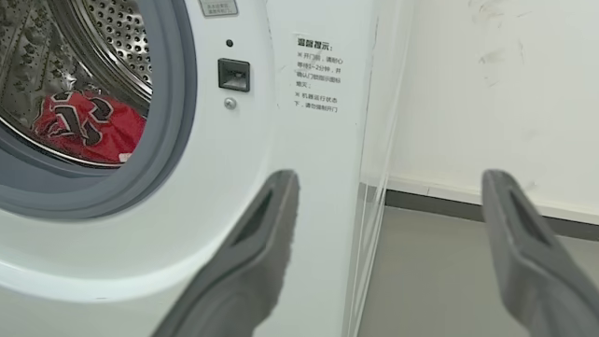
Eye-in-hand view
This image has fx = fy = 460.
- Range to point column 540, row 36? Answer in a sentence.
- It's about 78.1 centimetres away.
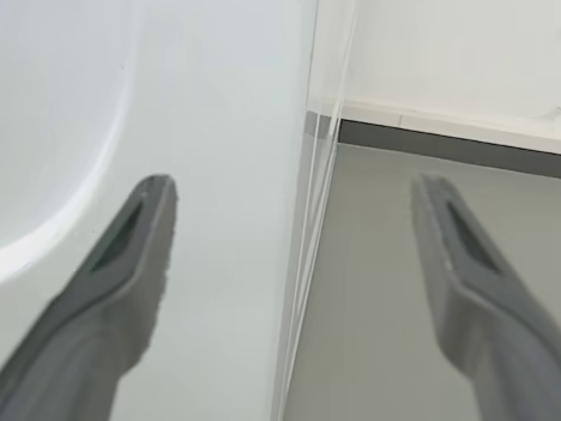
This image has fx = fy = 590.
- Range to point column 62, row 310? Answer in a sentence.
- It's about 8.1 centimetres away.
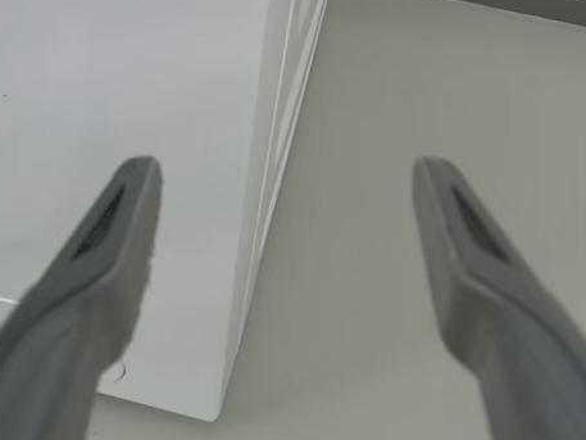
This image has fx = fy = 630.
- Range to point column 221, row 166? Answer in a sentence.
- It's about 21.2 centimetres away.
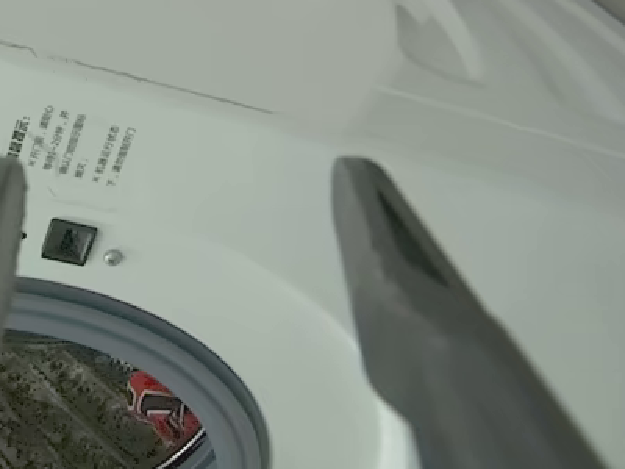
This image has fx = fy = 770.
- Range to point column 480, row 349? Answer in a sentence.
- It's about 8.3 centimetres away.
